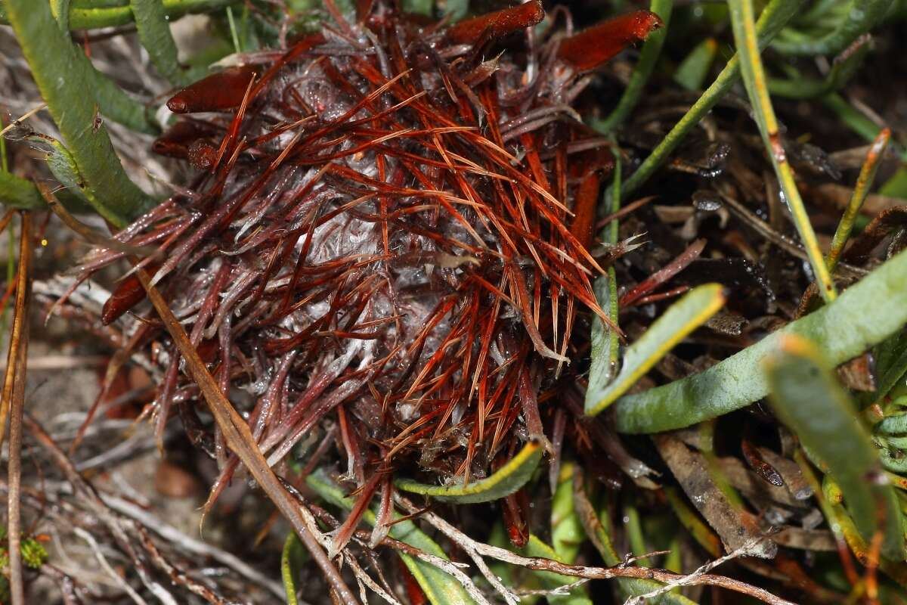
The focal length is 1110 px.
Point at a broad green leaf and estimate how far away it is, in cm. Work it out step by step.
Position in the image: (657, 344)
Edges: (586, 411), (718, 284)
Apparent size = √((718 − 586)² + (411 − 284)²) = 183 px
Physical size ≈ 1.8 cm
Depth = focal length × physical size ÷ apparent size = 1110 × 1.8 ÷ 183 = 10.9 cm
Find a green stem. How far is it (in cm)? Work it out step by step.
Position in the image: (858, 197)
Edges: (829, 269), (885, 128)
Apparent size = √((885 − 829)² + (269 − 128)²) = 152 px
Physical size ≈ 1.7 cm
Depth = focal length × physical size ÷ apparent size = 1110 × 1.7 ÷ 152 = 12.4 cm
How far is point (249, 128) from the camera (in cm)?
15.3
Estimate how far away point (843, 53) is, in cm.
17.1
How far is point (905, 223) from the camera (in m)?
0.14
